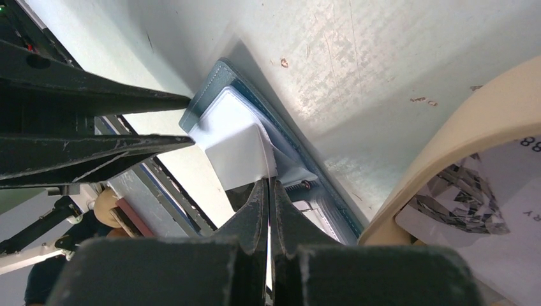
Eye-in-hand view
Looking through the camera, the spot at x=206, y=119 is about 17.7 cm away.
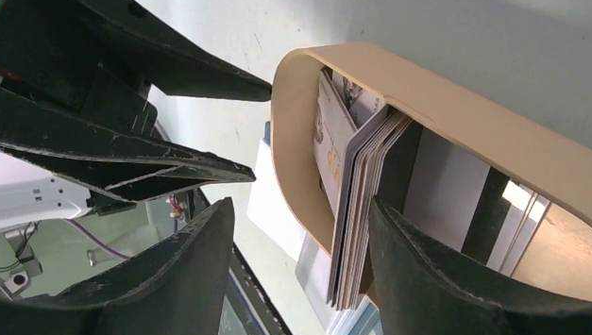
Looking through the camera, the spot at x=163, y=75 is about 23.0 cm away.
